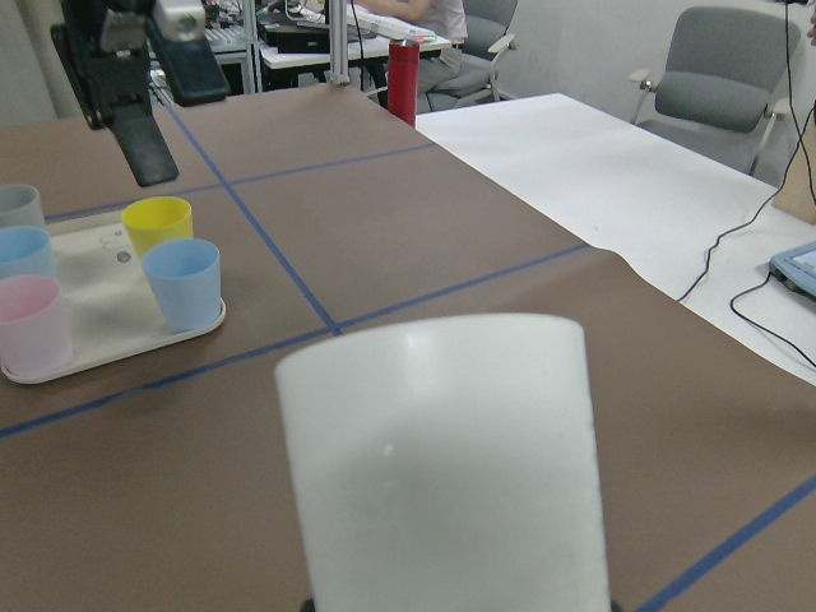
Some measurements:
What's the physical length of the pale blue plastic cup seen at 182,268?
(a) 24 mm (b) 36 mm (c) 55 mm (d) 83 mm
Answer: d
